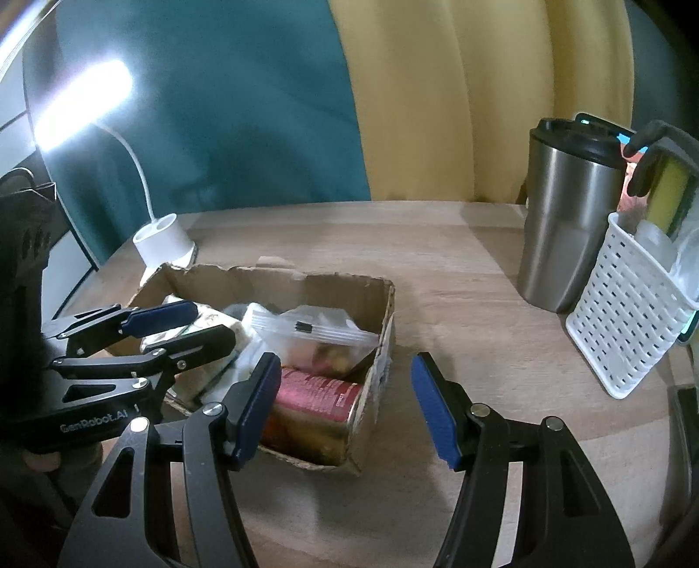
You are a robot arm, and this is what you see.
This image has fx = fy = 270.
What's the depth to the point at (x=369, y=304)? Seen from the camera, the point at (x=369, y=304) lies at a depth of 0.192 meters.
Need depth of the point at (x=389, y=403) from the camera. The point at (x=389, y=403) appears at a camera distance of 0.183 meters.
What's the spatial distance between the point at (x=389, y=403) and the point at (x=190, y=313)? The point at (x=190, y=313) lies at a distance from the point at (x=389, y=403) of about 0.159 meters.
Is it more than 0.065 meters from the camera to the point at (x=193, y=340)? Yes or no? Yes.
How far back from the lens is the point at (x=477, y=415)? The depth of the point at (x=477, y=415) is 0.071 meters.
